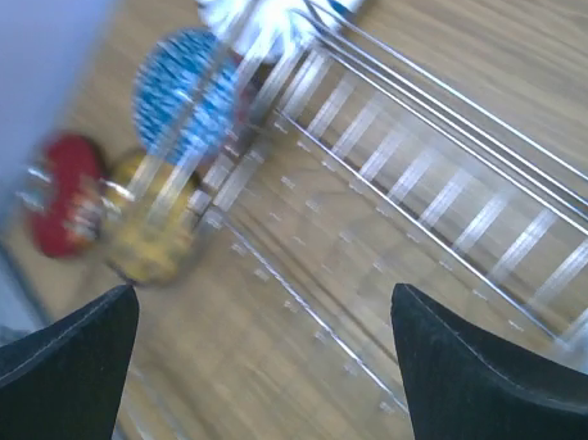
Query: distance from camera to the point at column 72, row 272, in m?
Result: Maybe 0.618 m.
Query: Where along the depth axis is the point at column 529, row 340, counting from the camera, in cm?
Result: Looks like 34.9 cm.
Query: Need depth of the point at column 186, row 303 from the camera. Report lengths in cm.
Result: That's 51.6 cm.
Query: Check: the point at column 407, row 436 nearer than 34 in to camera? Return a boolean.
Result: True
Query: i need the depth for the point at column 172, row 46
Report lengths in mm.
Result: Somewhere near 454 mm.
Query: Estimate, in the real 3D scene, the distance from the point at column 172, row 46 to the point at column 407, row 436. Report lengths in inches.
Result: About 15.2 in apart.
